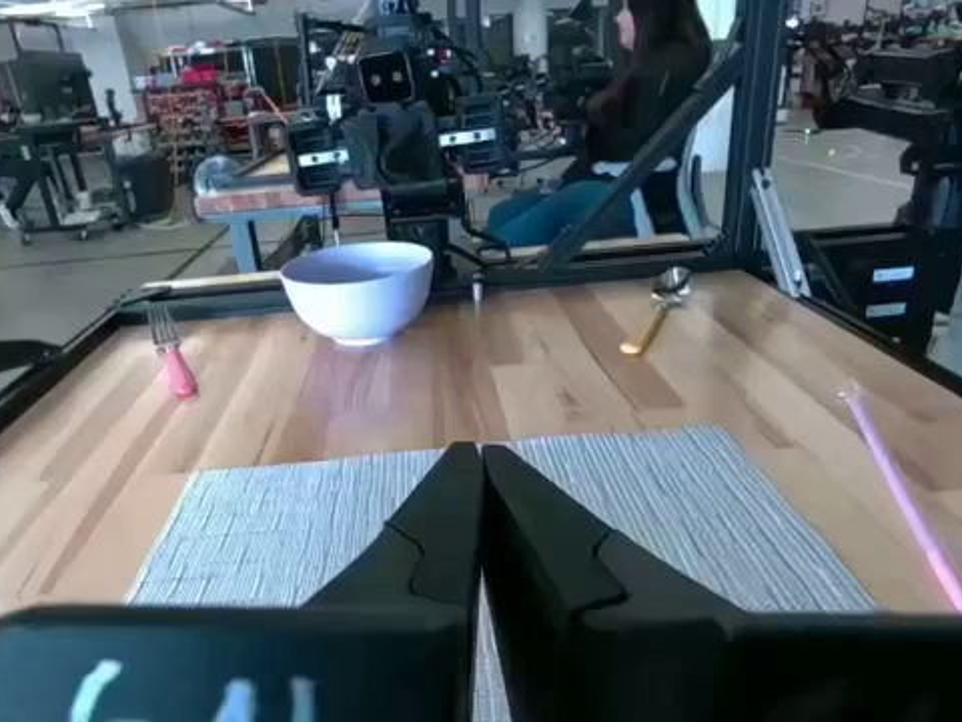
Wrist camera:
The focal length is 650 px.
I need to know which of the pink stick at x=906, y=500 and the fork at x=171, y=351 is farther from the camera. The fork.
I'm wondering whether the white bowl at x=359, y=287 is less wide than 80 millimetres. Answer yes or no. No.
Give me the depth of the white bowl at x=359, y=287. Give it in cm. 53.1 centimetres.
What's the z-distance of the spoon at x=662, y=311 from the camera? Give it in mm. 572 millimetres.
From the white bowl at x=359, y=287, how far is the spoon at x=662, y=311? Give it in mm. 266 millimetres.
